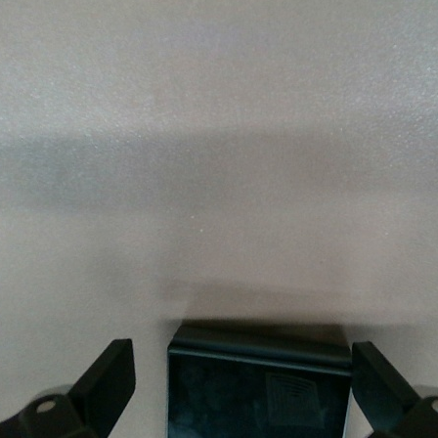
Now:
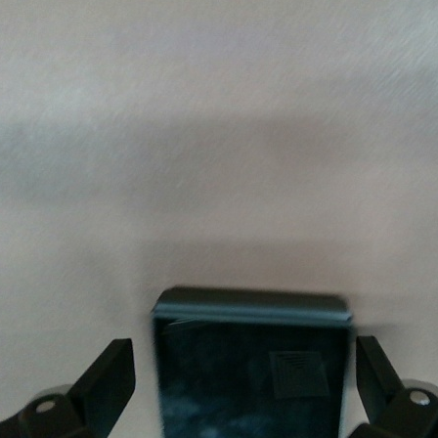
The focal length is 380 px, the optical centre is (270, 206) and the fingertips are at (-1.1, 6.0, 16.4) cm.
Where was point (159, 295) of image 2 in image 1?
[175, 325]
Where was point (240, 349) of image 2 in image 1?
[246, 388]
